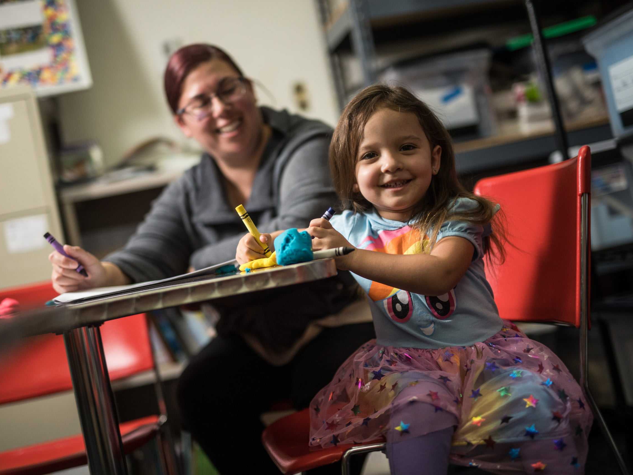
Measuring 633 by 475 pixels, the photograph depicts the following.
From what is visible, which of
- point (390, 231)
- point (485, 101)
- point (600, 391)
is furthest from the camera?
point (485, 101)

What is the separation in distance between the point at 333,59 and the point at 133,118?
853 mm

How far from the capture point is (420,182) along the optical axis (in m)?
0.87

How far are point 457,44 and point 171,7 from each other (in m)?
1.19

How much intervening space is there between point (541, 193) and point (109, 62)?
1.89m

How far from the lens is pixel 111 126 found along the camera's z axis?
2.28 m

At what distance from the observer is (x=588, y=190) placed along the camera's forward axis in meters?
0.86

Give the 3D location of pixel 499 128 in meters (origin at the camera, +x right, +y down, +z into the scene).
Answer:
(0.69, -0.41, 2.14)

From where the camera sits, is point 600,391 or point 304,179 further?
point 600,391

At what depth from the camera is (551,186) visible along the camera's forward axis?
0.96 m

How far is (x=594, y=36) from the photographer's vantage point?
1.50 meters

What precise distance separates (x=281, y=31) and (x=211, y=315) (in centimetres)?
140

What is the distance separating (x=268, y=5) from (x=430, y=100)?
0.84m

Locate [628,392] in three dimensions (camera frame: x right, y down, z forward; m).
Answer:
(0.88, 0.44, 1.61)

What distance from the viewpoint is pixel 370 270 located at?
0.75 meters

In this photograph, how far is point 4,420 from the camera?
70.2 inches

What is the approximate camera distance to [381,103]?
885 millimetres

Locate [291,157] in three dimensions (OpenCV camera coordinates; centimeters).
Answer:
(-6, -18, 126)

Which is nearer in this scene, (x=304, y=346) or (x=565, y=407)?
(x=565, y=407)

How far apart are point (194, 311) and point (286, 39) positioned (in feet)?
4.57

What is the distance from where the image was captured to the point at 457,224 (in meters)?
0.82

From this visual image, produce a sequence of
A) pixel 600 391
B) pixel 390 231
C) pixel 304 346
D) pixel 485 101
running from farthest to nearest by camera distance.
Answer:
1. pixel 485 101
2. pixel 600 391
3. pixel 304 346
4. pixel 390 231
